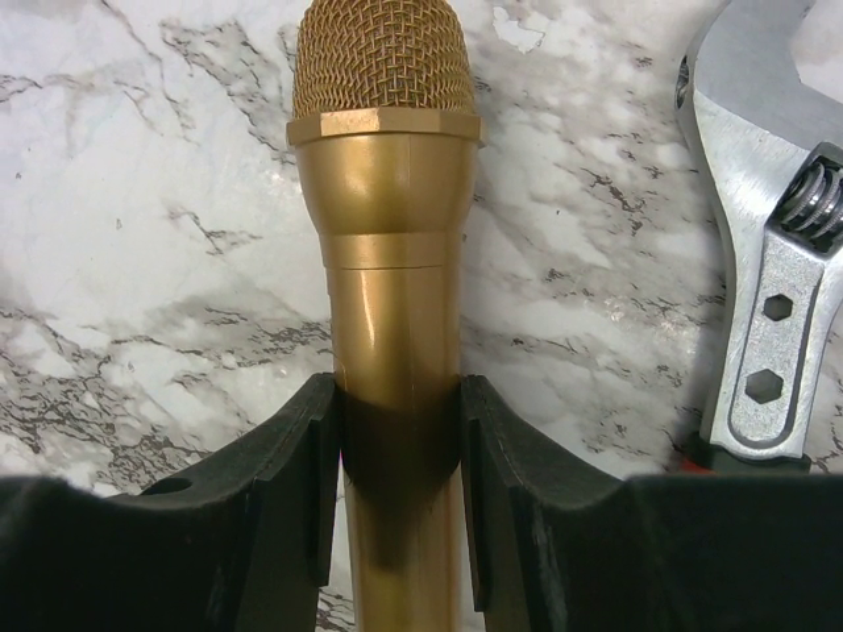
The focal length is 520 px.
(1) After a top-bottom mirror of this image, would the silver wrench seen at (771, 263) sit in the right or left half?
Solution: right
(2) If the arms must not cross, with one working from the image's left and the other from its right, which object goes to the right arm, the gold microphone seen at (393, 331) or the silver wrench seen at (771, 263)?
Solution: the silver wrench
